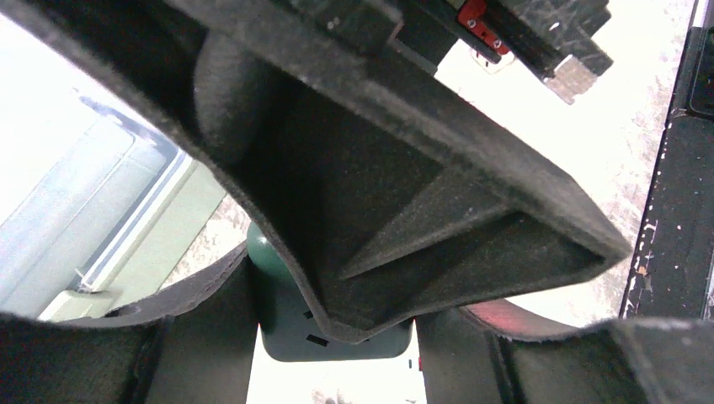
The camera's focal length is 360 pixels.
- Find the distance between pixel (x=189, y=297) and the camera.
- Approx. 0.086 m.
- hey which is further back, pixel (x=679, y=103) or pixel (x=279, y=217)
- Pixel (x=679, y=103).
- Based on this photo, what's the distance between pixel (x=189, y=297) and pixel (x=385, y=310)?
- Approx. 0.047 m.
- Quick sanity check: pixel (x=255, y=150) more than 0.08 m out from the camera?
- No.
- Pixel (x=279, y=217) and pixel (x=632, y=169): distance?
- Approx. 0.452 m.
- Pixel (x=632, y=169) closer than pixel (x=78, y=293)?
- No.
